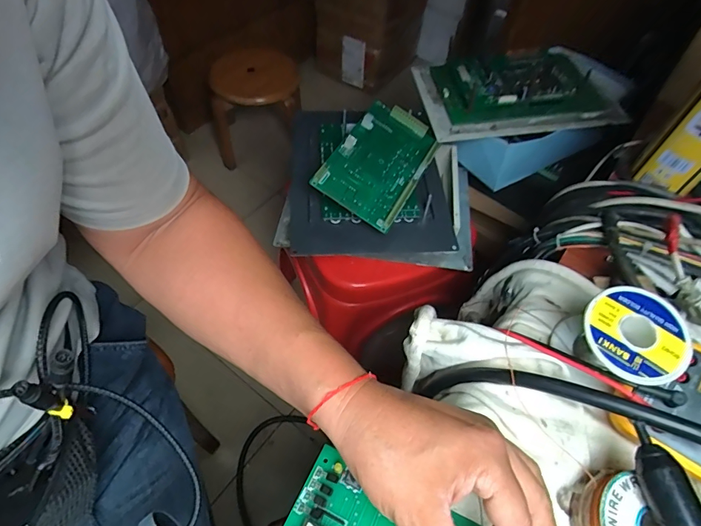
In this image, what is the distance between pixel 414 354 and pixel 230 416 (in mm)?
714

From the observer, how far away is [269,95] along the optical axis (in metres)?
1.132

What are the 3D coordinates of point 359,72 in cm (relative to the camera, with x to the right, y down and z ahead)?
(3.2, -66.4, 144.5)

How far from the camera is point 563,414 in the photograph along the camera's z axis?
302mm

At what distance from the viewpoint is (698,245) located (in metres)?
0.372

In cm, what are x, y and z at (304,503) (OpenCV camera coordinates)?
(-3.0, 15.8, 27.2)

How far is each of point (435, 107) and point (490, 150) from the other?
0.128m

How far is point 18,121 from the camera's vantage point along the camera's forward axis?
17.9 cm

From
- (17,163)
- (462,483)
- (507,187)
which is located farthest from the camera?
(507,187)

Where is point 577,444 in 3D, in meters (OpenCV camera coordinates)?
(0.158, 0.127, 0.290)

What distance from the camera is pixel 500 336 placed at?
0.341 metres

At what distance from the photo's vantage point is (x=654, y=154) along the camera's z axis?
463mm

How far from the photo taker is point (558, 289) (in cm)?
37.0

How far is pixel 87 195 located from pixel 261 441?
0.792m

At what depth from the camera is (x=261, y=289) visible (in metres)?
0.291

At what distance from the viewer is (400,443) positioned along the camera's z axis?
22.8 centimetres

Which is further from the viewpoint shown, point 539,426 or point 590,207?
point 590,207

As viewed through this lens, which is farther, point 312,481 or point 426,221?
point 426,221

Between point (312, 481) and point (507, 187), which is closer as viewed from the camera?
point (312, 481)

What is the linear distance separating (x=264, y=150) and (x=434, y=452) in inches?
51.41

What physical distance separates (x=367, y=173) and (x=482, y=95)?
0.252 m

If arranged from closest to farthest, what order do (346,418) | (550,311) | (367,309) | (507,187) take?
(346,418) < (550,311) < (367,309) < (507,187)

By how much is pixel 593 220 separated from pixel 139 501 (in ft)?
1.657
